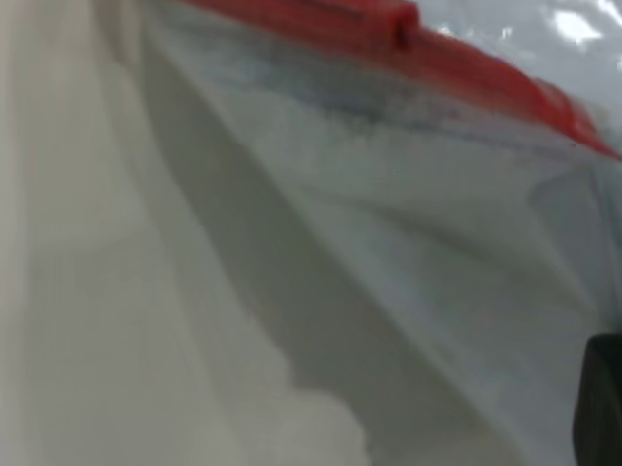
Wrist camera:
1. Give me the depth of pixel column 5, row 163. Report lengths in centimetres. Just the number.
21.2
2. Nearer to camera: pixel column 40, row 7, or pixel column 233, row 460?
pixel column 233, row 460
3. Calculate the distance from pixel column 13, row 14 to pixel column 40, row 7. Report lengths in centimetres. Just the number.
0.8
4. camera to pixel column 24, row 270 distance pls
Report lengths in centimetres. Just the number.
20.2
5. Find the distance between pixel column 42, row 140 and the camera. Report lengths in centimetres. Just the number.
21.4
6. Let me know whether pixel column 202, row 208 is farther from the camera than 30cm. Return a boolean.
False
